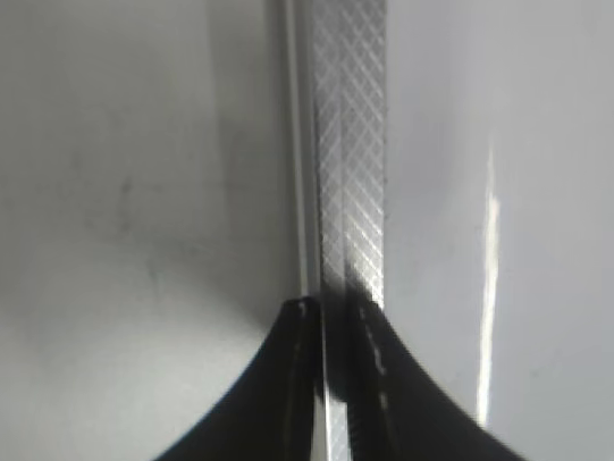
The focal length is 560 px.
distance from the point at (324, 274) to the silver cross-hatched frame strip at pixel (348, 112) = 1.4 in
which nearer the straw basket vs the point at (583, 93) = not in the image
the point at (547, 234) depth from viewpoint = 5.8 in
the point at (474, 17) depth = 4.7 in
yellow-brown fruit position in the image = not in the image
